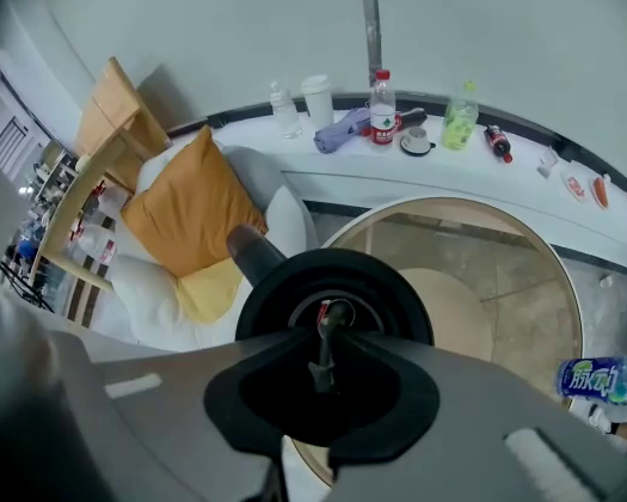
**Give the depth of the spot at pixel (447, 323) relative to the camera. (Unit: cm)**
41 cm.

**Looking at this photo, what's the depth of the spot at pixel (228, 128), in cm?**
80 cm.

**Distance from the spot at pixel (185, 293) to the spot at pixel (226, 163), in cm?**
55 cm.

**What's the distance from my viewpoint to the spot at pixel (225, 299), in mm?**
619 mm.

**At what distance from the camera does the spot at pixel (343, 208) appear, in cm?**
77 cm.

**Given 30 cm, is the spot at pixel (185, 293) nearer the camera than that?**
No.

